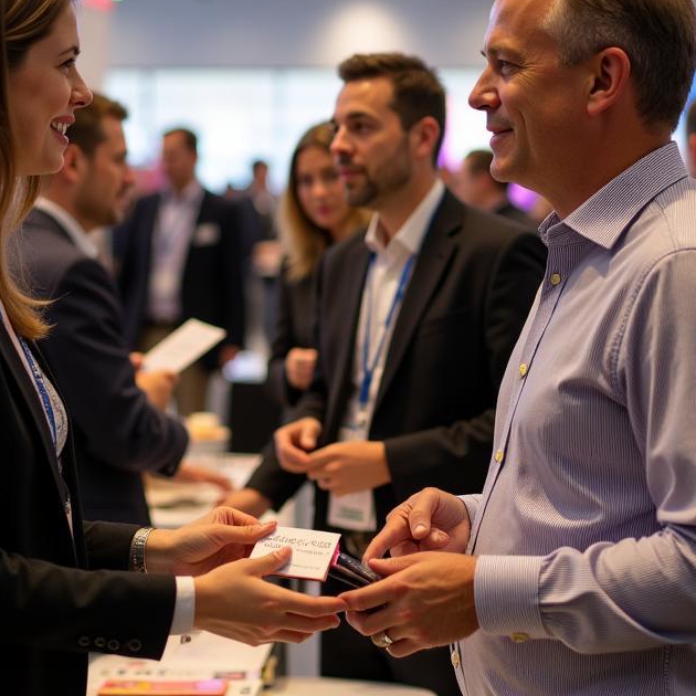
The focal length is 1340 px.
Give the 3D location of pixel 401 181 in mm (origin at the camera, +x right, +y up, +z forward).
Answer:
(123, 383, 3110)

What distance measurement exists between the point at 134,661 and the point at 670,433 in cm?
152

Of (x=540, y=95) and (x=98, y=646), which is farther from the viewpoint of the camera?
(x=540, y=95)

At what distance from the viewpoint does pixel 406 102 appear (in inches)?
128

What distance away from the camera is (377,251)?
3151mm

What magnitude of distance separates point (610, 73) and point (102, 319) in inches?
68.2

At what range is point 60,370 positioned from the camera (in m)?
3.13

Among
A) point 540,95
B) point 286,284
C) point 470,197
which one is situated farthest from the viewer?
point 470,197

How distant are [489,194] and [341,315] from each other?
3169 mm

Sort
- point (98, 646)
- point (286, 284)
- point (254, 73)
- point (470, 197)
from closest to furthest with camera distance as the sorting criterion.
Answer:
point (98, 646) < point (286, 284) < point (470, 197) < point (254, 73)

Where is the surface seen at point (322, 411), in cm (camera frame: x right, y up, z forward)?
(-6, -15, 323)

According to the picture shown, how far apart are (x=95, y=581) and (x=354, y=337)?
5.51 ft

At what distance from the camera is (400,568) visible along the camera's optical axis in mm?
1637

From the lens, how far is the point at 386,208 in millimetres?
3123

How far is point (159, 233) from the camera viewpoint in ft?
26.5

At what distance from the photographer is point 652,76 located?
1.67 metres

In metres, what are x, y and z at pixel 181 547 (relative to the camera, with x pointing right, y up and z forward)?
(-0.23, -0.27, 1.81)

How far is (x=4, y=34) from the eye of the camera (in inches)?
59.7

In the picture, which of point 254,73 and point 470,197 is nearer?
point 470,197

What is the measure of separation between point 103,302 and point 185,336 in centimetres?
97

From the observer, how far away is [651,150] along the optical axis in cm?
169

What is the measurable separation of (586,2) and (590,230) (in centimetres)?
28

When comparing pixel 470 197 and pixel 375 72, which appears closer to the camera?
pixel 375 72
